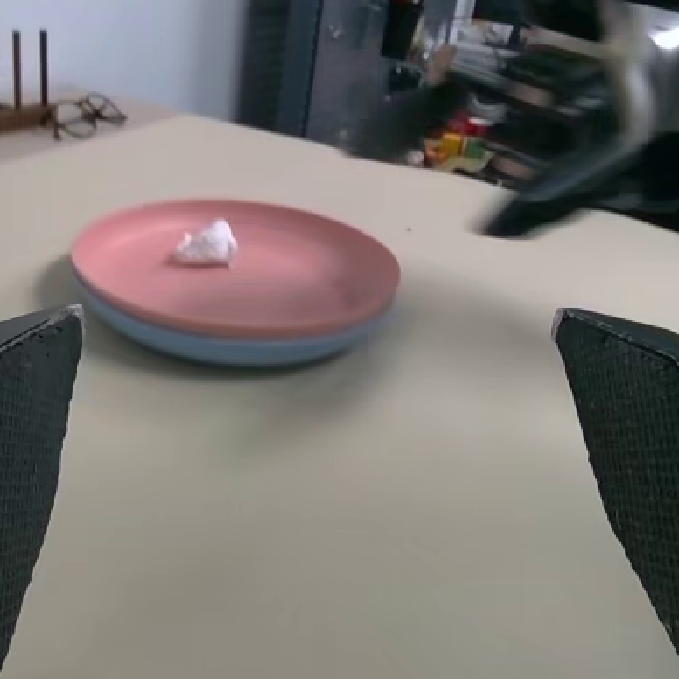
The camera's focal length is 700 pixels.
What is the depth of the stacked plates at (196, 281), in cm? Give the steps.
True size ≈ 17.8 cm
Opposite edges: (76, 277), (396, 290)
Apparent size = √((396 − 76)² + (290 − 277)²) = 320 px
Distance from the camera = focal length × true size ÷ apparent size = 700 × 17.8 ÷ 320 = 38.9 cm
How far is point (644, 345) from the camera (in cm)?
8.1
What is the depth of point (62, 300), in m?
0.399
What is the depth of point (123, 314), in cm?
34.2
